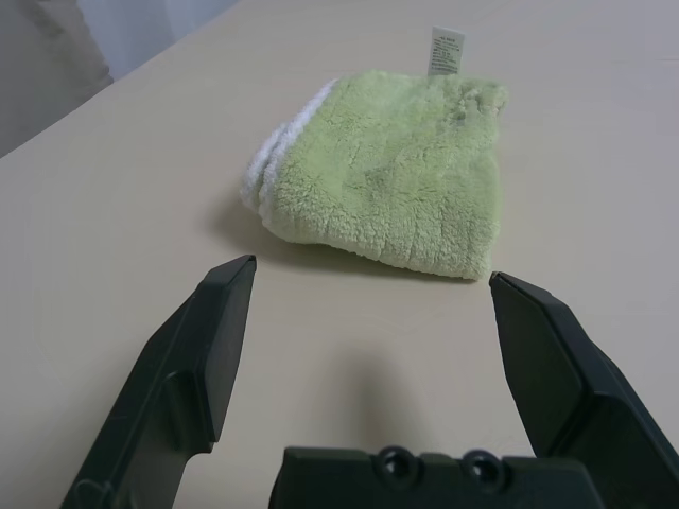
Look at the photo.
<question>How far does the camera sit from the surface at (202, 429)? Answer in centimetres. Answer in JSON.</question>
<answer>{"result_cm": 8.6}</answer>
<question>Can you tell how far the surface at (100, 451) is from the camera? Answer in centimetres. Answer in JSON.</question>
<answer>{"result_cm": 6.2}</answer>
<question>How far is the surface at (212, 333) from where the picture was taken? Answer in centimetres. Answer in JSON.</question>
<answer>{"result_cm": 8.6}</answer>
<question>what depth is the surface at (557, 444) at
Answer in centimetres. Answer in JSON.</question>
<answer>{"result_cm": 8.7}</answer>
<question>Estimate the distance between the camera and the surface at (334, 438). Answer in centimetres. Answer in JSON.</question>
<answer>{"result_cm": 16.0}</answer>
<question>Give me the depth of the surface at (128, 406). Answer in centimetres. Answer in JSON.</question>
<answer>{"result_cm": 6.9}</answer>
<question>Estimate the distance between the camera and the surface at (150, 361). Answer in centimetres. Answer in JSON.</question>
<answer>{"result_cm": 7.9}</answer>
<question>Between the surface at (557, 444) and the surface at (202, 429), what's the distance? Answer in centimetres. Answer in JSON.</question>
<answer>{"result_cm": 7.4}</answer>
